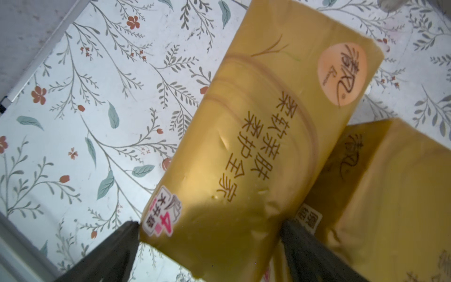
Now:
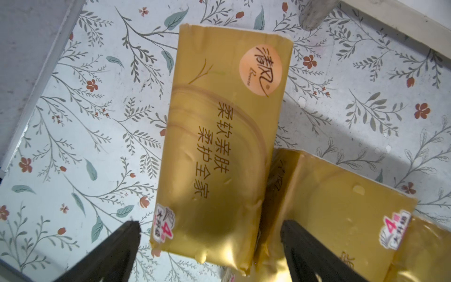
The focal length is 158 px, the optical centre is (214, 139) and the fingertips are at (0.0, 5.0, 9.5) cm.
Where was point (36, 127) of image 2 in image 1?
[59, 56]
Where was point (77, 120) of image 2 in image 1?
[109, 57]
